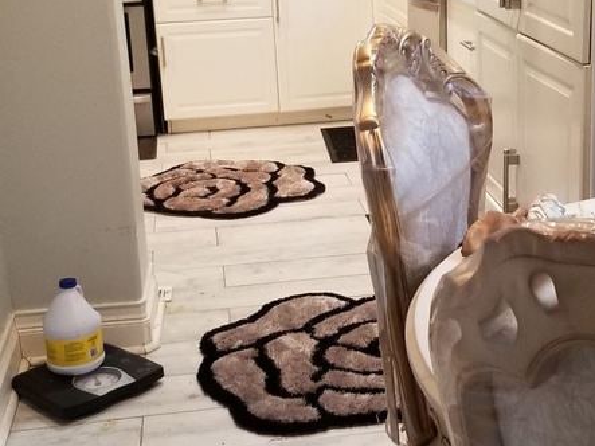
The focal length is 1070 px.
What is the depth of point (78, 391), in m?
2.734
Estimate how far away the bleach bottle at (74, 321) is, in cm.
272.7
